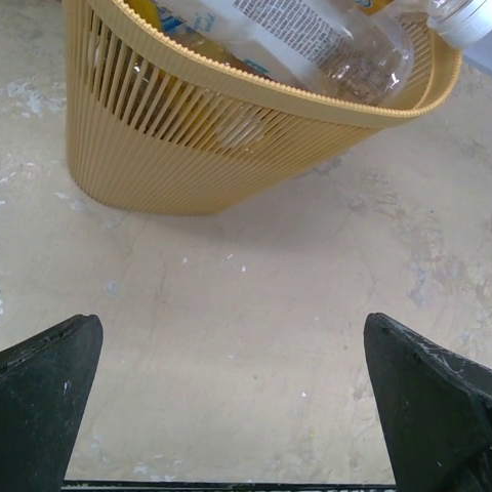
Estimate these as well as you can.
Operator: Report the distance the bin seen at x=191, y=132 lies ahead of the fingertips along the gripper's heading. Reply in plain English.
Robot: Roughly 15.4 cm.
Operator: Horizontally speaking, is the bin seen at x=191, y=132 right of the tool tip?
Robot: no
